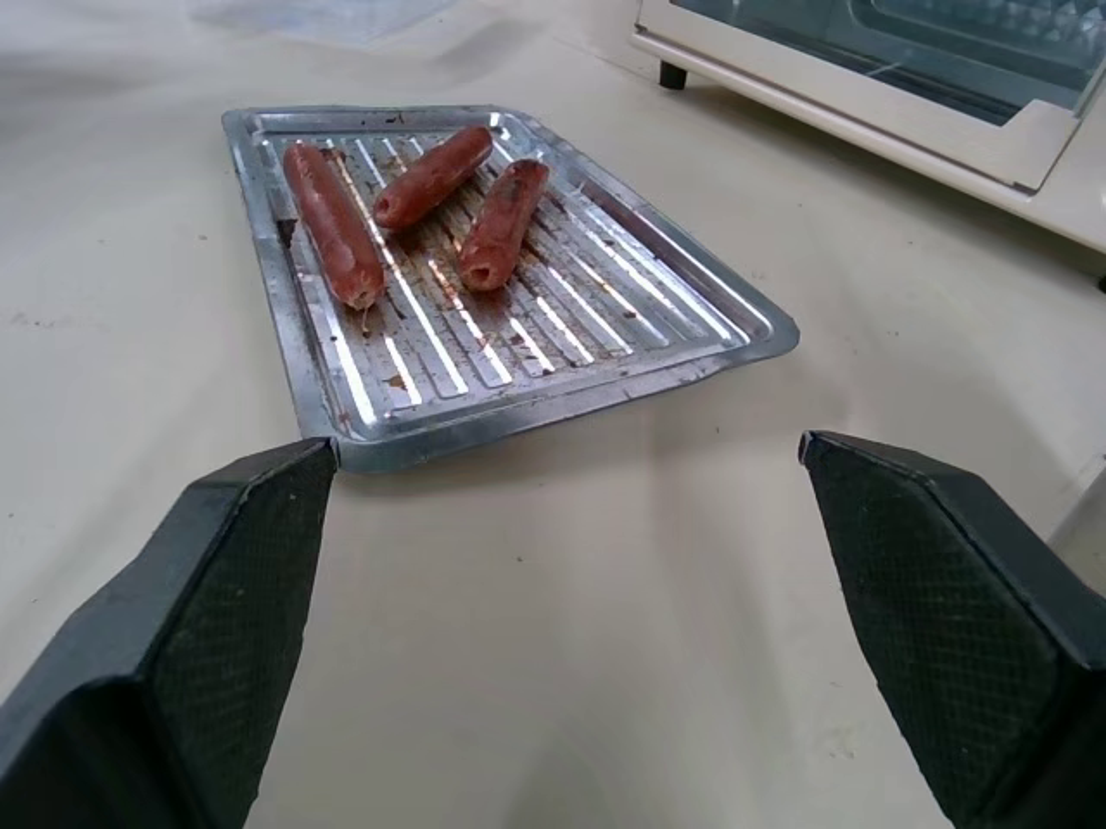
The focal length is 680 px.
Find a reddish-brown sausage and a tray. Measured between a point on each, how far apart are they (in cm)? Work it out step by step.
Reddish-brown sausage: at (489, 251), depth ≈ 21.8 cm
Tray: at (616, 311), depth ≈ 22.5 cm
Offset in the image plane ≈ 4.5 cm
Depth offset = 22.5 - 21.8 = 0.7 cm
Total distance = √(offset in the image plane² + depth offset²) = √(4.5² + 0.7²) = 4.6 cm
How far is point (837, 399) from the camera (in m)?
0.206
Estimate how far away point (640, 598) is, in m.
0.146
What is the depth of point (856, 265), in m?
0.284
